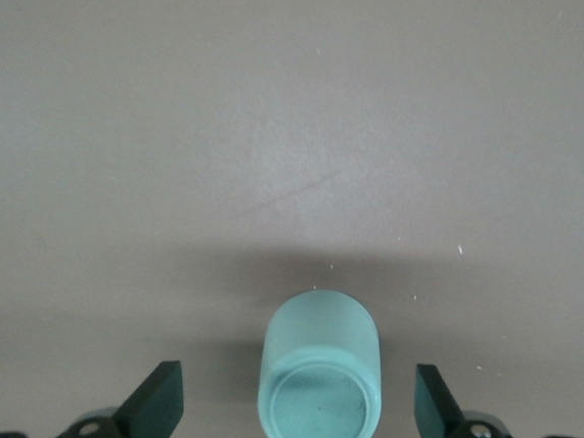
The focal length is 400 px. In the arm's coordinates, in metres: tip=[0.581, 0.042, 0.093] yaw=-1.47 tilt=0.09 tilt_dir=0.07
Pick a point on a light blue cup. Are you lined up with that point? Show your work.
Light blue cup: pixel (320, 370)
Spot straight below the gripper: (304, 362)
Error right in the picture ≈ 0.008 m
Error up in the picture ≈ -0.005 m
Picture right, in the arm's axes = (cos(yaw), sin(yaw)) = (cos(-1.47), sin(-1.47)) = (0.101, -0.995)
Picture up, in the arm's axes = (-sin(yaw), cos(yaw)) = (0.995, 0.101)
Move = error right × picture right + error up × picture up = 0.008 × (0.101, -0.995) + (-0.005) × (0.995, 0.101) = (-0.004, -0.008) m
Target = tip + move = (0.581, 0.042) + (-0.004, -0.008) = (0.577, 0.034) m
Distance to move = √((-0.004)² + (-0.008)²) = 0.009 m
Lined up (within 0.02 m)? 0.009 < 0.02, so yes
